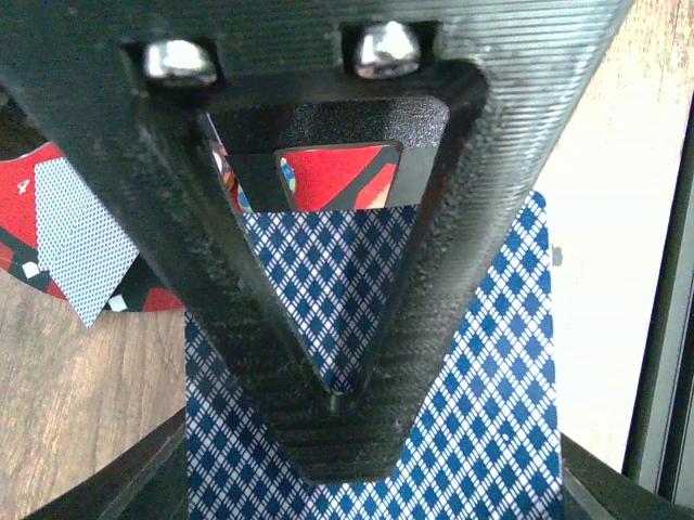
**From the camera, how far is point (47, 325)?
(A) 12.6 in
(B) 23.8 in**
A

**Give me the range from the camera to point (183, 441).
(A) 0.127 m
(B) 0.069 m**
B

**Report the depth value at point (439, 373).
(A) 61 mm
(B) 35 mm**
A

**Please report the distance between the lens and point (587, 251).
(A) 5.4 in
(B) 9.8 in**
B

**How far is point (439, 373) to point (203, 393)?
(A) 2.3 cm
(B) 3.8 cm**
B

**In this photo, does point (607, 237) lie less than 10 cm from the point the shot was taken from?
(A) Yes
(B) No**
B

